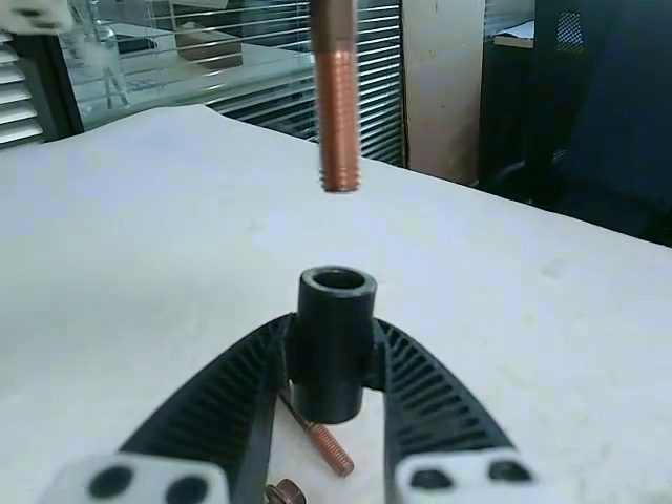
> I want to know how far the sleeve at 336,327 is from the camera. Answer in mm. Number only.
117
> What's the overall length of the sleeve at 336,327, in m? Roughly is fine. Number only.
0.04
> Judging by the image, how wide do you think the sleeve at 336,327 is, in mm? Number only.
22
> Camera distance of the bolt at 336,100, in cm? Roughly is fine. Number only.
10
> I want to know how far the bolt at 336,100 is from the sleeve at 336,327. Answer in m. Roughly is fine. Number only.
0.05
